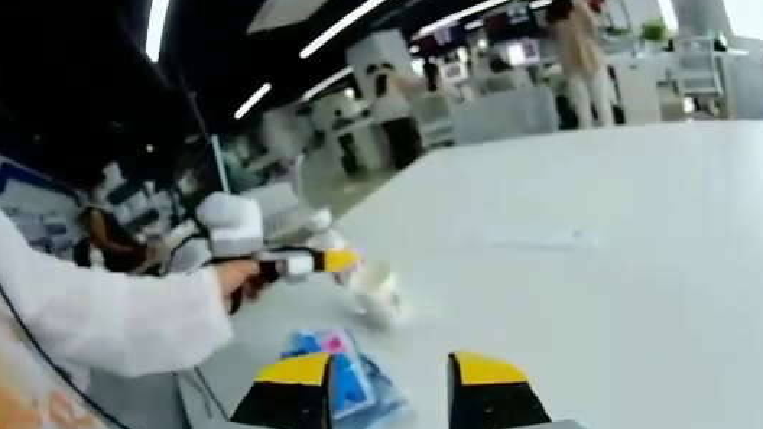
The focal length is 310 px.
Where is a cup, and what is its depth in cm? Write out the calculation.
Location: (385, 305)
Endpoints: (359, 304), (396, 287)
Span in pixels = √((396 - 359)² + (304 - 287)²) = 41 px
Real span ≈ 5.4 cm
Distance from the camera = focal length · real span / span in pixels = 310 · 5.4 / 41 = 40.8 cm
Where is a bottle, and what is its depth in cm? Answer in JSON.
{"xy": [327, 239], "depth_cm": 43.5}
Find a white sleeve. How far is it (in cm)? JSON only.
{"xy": [179, 315], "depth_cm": 25.8}
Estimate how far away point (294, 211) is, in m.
1.984
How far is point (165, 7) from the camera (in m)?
1.475
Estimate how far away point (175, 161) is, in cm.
368.2
